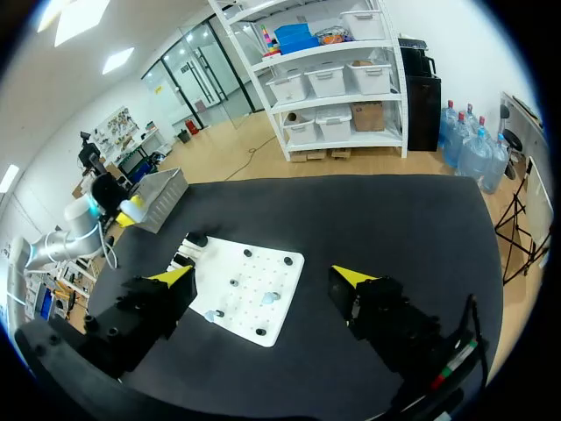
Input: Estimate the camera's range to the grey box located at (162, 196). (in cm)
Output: around 51.9 cm
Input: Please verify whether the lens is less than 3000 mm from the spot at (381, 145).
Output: yes
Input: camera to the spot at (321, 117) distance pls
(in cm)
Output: around 139.4 cm
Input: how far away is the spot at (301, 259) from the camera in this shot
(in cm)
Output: around 28.6 cm
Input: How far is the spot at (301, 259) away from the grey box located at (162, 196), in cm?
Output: around 46.8 cm
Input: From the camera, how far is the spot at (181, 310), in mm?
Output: around 77 mm
